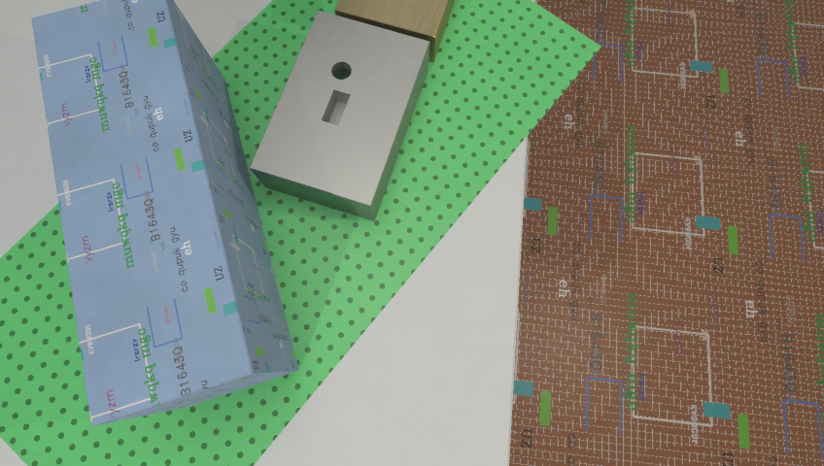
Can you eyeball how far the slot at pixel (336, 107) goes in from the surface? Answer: 2 cm.
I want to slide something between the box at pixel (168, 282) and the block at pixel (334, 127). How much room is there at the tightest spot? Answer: 1 cm.
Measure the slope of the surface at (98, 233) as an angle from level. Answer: 0°.
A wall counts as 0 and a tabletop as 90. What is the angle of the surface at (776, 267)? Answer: 90°.
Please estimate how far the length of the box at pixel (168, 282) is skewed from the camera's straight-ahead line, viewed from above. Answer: 19°.
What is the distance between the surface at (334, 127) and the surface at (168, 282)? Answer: 17 cm.
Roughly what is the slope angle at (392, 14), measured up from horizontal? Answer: 0°.
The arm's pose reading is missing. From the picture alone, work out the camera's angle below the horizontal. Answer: 75°.
